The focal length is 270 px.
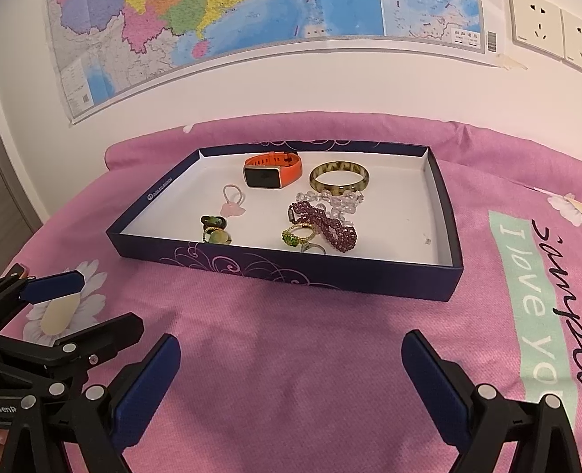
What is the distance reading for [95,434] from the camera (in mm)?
41

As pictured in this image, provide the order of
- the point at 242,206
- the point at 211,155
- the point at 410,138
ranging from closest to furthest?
the point at 242,206 < the point at 410,138 < the point at 211,155

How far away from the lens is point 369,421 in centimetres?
10.7

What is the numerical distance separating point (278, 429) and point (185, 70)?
1.644 ft

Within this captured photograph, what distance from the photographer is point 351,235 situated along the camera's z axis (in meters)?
0.198

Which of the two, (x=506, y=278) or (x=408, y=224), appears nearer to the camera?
(x=506, y=278)

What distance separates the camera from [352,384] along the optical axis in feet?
0.408

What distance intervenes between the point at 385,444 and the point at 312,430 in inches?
1.46

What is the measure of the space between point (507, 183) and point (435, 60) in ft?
0.590

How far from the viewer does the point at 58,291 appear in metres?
0.154

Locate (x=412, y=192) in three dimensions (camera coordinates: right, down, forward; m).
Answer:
(0.121, -0.046, 0.252)

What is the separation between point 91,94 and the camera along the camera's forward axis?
0.462 m

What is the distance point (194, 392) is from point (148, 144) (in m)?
0.500

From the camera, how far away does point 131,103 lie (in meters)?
0.456

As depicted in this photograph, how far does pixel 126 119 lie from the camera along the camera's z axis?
0.486 metres

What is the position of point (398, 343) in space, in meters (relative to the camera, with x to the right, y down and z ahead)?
(0.062, 0.060, 0.138)

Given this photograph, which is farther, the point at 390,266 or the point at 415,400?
the point at 390,266
